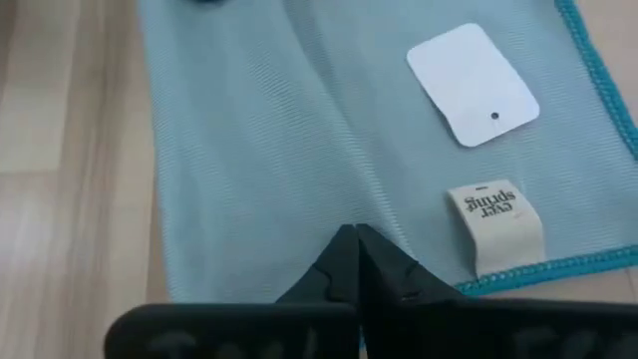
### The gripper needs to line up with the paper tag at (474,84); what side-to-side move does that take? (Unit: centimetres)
Right: 5.3 centimetres.

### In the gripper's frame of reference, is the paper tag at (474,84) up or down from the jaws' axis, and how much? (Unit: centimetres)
Up: 4.7 centimetres.

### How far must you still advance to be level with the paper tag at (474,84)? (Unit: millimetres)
42 millimetres.

